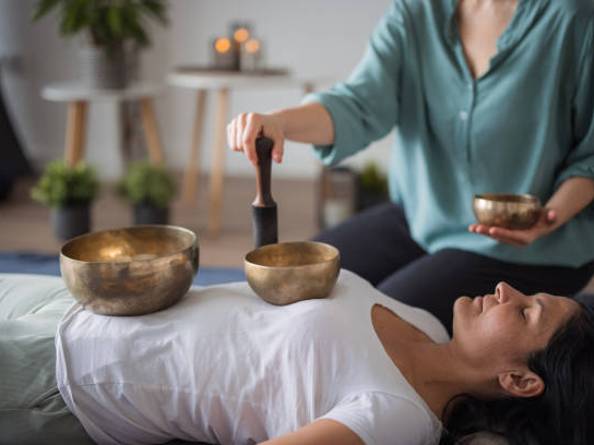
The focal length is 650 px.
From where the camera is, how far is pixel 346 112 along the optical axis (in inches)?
62.0

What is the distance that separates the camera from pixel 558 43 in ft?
4.94

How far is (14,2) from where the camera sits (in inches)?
185

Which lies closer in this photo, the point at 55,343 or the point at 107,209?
the point at 55,343

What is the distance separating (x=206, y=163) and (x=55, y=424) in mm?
3932

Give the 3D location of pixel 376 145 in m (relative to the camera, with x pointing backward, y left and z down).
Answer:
(-4.66, -0.56, -0.55)

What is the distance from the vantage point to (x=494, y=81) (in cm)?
157

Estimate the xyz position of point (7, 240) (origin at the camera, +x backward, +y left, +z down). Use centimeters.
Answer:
(-335, 148, 9)

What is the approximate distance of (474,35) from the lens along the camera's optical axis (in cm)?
162

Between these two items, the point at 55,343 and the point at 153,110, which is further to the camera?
the point at 153,110

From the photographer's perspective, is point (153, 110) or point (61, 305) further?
point (153, 110)

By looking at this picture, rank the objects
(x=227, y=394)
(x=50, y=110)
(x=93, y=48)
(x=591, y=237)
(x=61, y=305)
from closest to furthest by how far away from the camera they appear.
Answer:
(x=227, y=394), (x=61, y=305), (x=591, y=237), (x=93, y=48), (x=50, y=110)

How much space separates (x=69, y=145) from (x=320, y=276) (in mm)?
2616

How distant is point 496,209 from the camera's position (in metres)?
1.43

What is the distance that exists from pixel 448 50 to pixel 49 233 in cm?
255

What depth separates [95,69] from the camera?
11.4 ft

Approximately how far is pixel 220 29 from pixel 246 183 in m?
1.15

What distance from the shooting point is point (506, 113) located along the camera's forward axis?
5.18ft

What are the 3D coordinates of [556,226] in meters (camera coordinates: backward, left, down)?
(-1.48, -0.59, 0.01)

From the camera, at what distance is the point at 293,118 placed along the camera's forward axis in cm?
142

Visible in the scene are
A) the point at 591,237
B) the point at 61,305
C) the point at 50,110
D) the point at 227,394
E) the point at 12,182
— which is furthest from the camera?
the point at 50,110

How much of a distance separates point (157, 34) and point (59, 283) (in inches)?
148

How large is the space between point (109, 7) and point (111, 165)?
165 centimetres
